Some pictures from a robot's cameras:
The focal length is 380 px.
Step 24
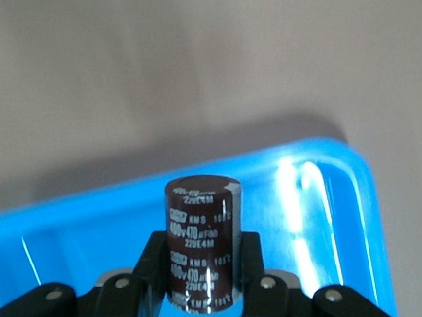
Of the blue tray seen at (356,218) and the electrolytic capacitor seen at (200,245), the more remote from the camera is the blue tray.
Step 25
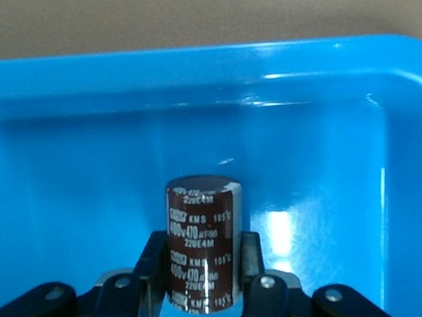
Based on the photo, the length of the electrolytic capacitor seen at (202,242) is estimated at 0.051 m.
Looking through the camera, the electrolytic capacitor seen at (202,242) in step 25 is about 0.135 m away.
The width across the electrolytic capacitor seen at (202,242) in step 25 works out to 0.027 m.
